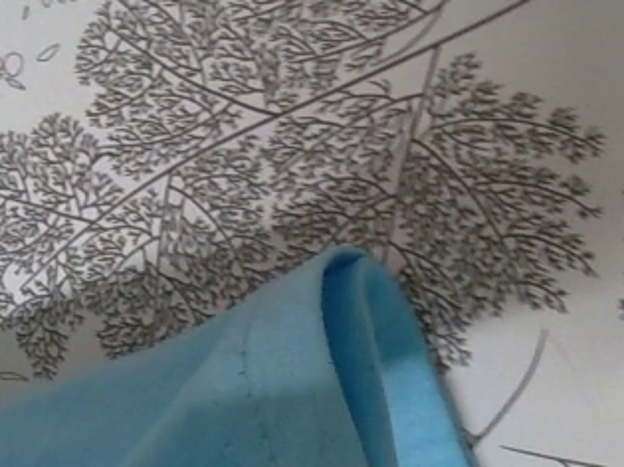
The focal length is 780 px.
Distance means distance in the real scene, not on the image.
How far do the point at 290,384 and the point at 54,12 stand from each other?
0.10 meters

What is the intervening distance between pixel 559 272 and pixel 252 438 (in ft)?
0.20

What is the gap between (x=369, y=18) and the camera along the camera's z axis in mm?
146

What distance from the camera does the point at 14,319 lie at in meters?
0.18

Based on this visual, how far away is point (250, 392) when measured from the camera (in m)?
0.14

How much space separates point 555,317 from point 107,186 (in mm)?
98

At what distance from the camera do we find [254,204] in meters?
0.16

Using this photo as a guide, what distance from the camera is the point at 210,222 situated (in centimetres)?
16.1

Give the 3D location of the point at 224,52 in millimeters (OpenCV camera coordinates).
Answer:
(-18, -37, 159)

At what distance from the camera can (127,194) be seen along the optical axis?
169mm

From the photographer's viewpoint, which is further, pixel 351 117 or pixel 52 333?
pixel 52 333

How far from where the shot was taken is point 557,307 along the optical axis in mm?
134

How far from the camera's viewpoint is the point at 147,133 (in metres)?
0.17

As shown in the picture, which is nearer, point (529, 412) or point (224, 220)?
point (529, 412)

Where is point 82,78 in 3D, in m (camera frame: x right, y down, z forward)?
(-0.051, -0.035, 0.173)

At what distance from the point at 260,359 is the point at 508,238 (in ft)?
0.16

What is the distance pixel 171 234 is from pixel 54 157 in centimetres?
3.6

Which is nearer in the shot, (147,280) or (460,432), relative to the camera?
(460,432)

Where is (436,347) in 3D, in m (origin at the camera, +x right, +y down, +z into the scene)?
(0.023, 0.021, 0.143)

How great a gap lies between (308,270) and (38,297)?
0.08 meters

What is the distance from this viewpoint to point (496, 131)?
0.450ft
